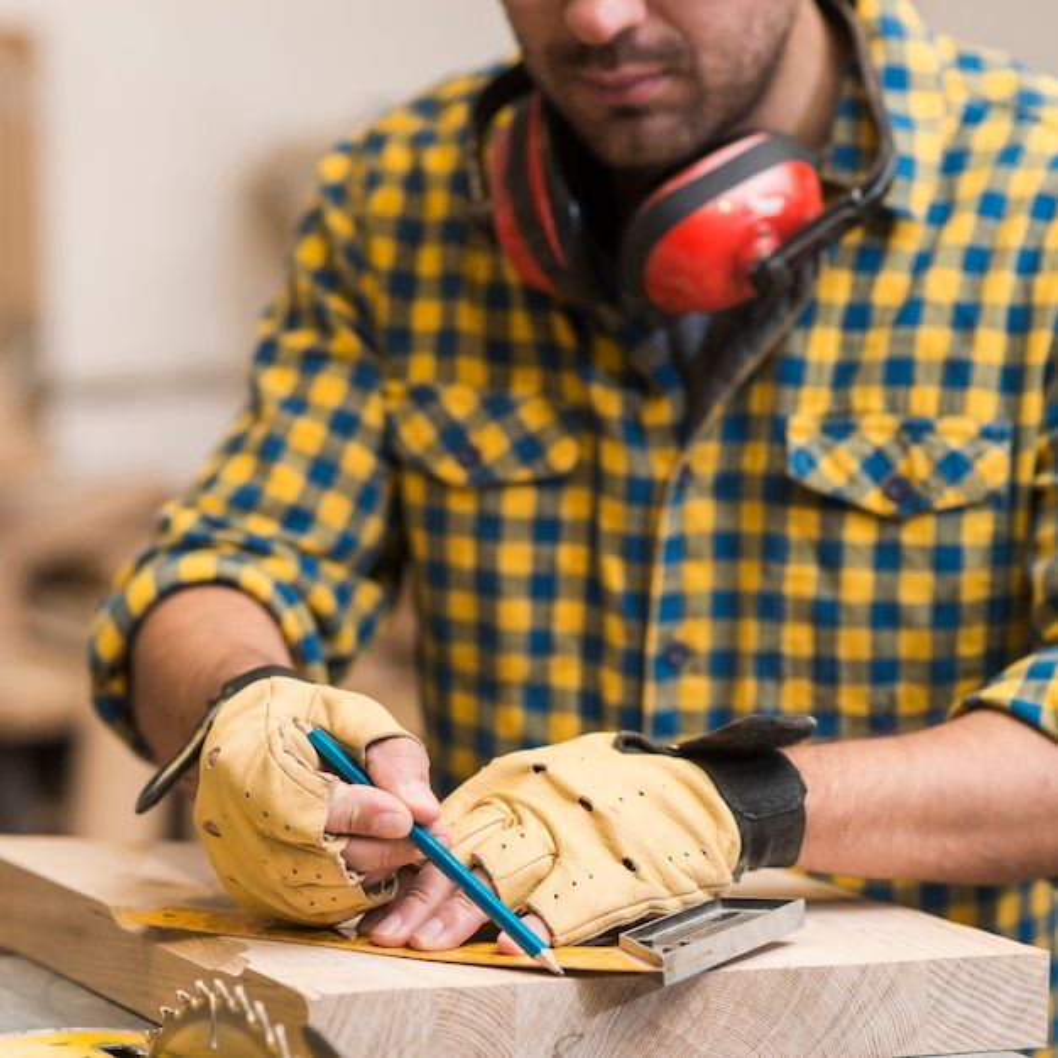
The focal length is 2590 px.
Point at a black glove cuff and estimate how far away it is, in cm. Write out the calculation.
Pixel: (751, 781)
Edges: (708, 734), (800, 852)
Size in pixels = √((800 − 708)² + (852 − 734)²) = 150 px
Real size ≈ 7.5 cm
Depth = focal length × real size / size in pixels = 2590 × 7.5 / 150 = 129.5 cm
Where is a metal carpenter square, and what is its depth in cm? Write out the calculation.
Pixel: (710, 933)
Edges: (624, 950), (803, 911)
Size in pixels = √((803 − 624)² + (950 − 911)²) = 183 px
Real size ≈ 8.6 cm
Depth = focal length × real size / size in pixels = 2590 × 8.6 / 183 = 121.7 cm
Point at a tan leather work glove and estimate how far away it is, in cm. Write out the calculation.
Pixel: (631, 822)
Edges: (455, 852), (803, 791)
Size in pixels = √((803 − 455)² + (852 − 791)²) = 353 px
Real size ≈ 17.2 cm
Depth = focal length × real size / size in pixels = 2590 × 17.2 / 353 = 126.2 cm
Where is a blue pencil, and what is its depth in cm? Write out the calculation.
Pixel: (440, 857)
Edges: (298, 725), (558, 972)
Size in pixels = √((558 − 298)² + (972 − 725)²) = 359 px
Real size ≈ 16.6 cm
Depth = focal length × real size / size in pixels = 2590 × 16.6 / 359 = 119.8 cm
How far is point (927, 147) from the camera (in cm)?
160.0
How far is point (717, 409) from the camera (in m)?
1.607
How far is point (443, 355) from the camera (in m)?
1.723
